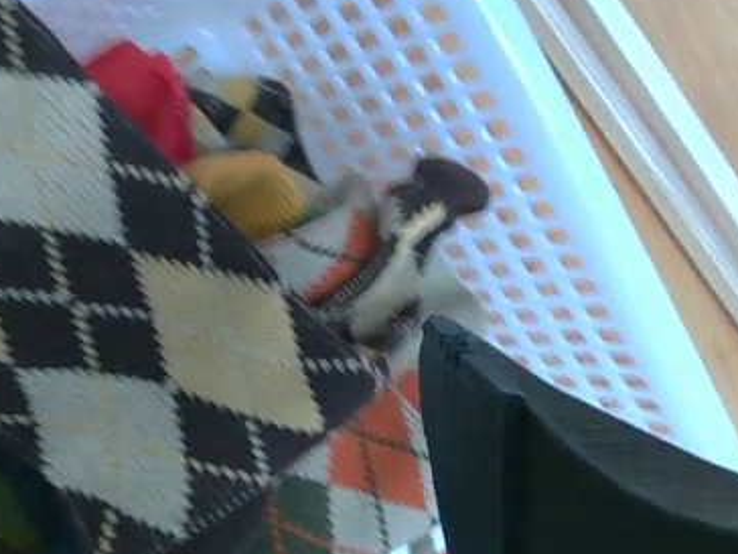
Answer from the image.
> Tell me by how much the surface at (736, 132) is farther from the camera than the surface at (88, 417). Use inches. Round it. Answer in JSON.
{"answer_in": 11}
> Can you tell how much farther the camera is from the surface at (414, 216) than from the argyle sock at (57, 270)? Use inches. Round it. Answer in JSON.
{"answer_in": 2}
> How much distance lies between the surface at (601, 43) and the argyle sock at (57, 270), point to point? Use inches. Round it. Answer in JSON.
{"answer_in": 11}
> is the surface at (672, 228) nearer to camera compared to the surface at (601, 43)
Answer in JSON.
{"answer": false}
